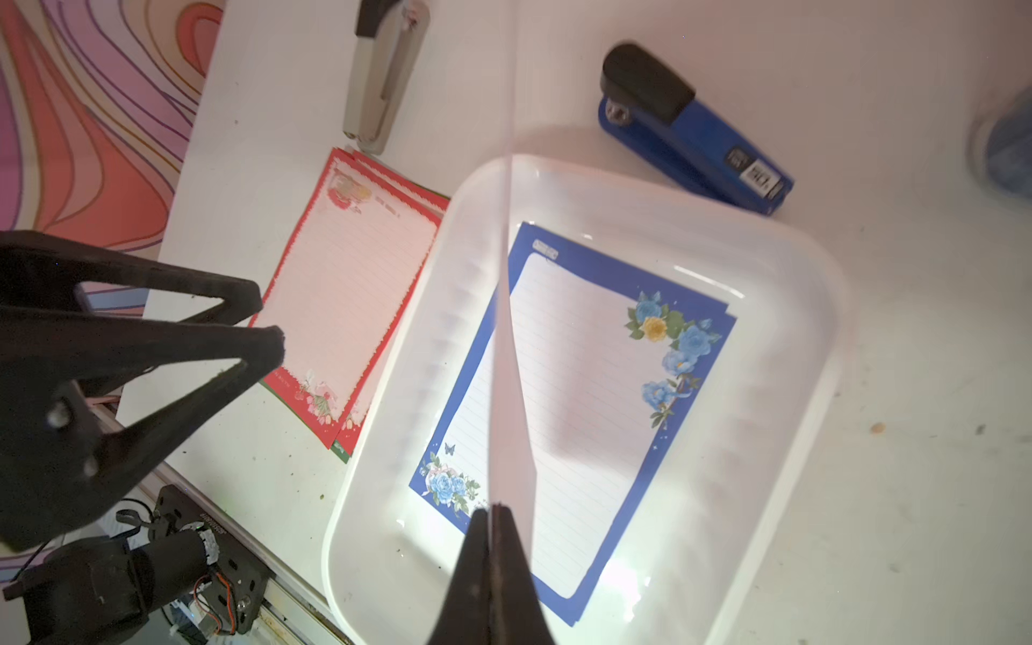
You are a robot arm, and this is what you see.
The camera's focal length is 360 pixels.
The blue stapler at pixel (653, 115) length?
14.5 centimeters
